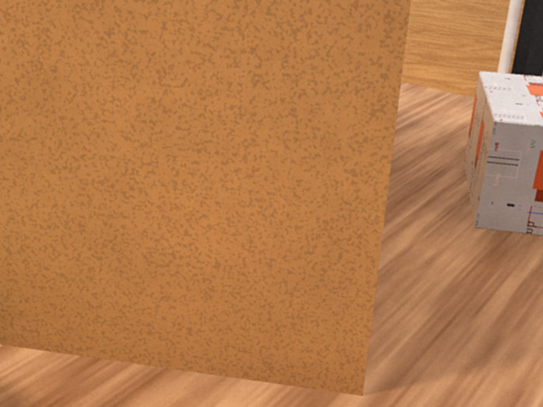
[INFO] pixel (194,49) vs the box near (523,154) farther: box near (523,154)
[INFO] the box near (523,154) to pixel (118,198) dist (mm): 265
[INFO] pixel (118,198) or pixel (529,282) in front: pixel (118,198)
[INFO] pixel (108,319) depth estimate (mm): 321
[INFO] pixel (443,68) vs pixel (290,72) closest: pixel (290,72)
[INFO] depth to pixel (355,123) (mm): 263
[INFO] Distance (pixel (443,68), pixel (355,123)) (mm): 1707
